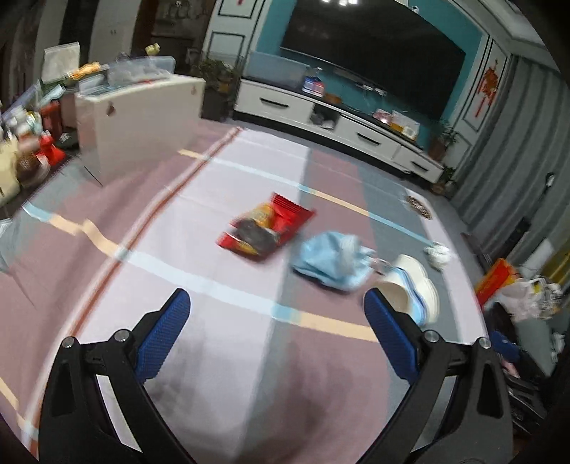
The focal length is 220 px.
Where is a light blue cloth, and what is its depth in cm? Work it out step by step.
Pixel: (335, 258)
Edge pixels: (324, 284), (348, 235)
Span in pixels = sqrt((348 - 324)^2 + (284 - 235)^2) = 55 px
True span ≈ 5.1 cm
Distance = focal length * true span / span in pixels = 220 * 5.1 / 55 = 20.4 cm
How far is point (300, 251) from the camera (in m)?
0.236
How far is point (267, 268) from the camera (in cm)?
20.8
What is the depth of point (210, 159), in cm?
31.9
